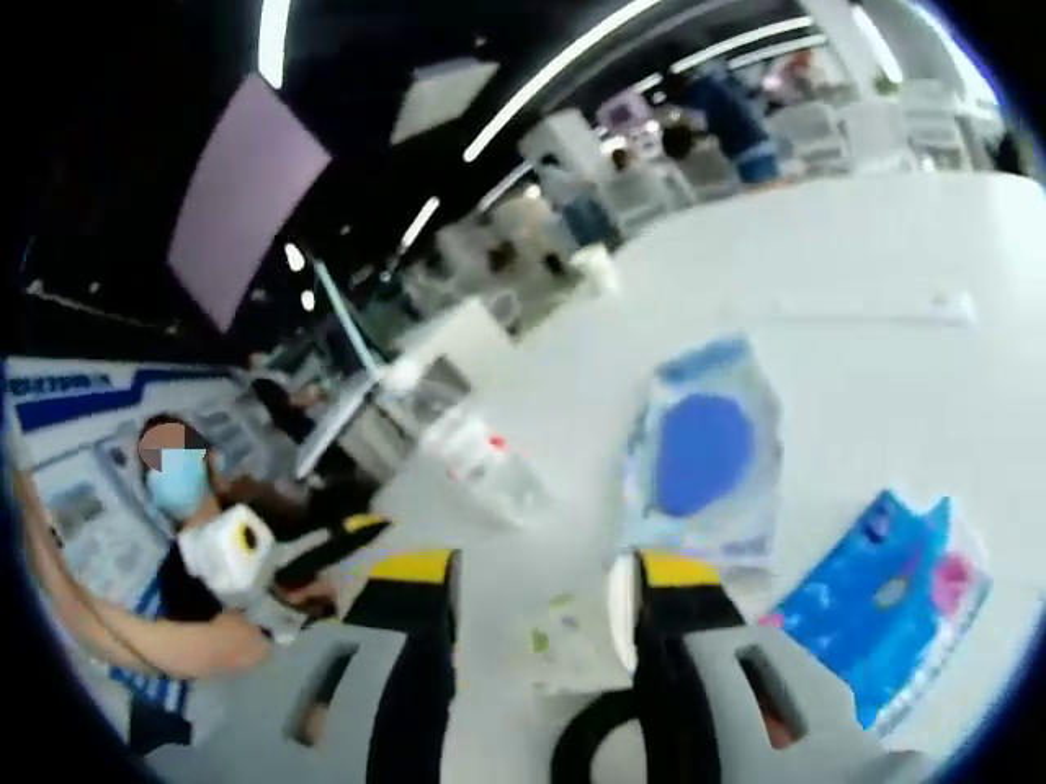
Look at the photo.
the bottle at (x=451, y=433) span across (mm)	48
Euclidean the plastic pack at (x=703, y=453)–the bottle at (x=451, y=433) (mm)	187
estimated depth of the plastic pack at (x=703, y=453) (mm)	229
